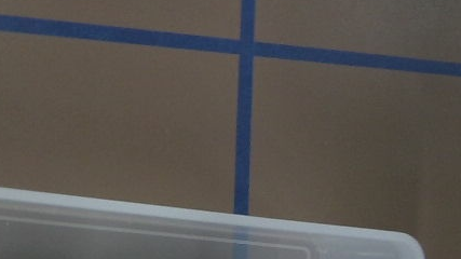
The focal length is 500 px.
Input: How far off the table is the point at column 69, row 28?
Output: About 0.0 cm.
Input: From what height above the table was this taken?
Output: About 32.1 cm.
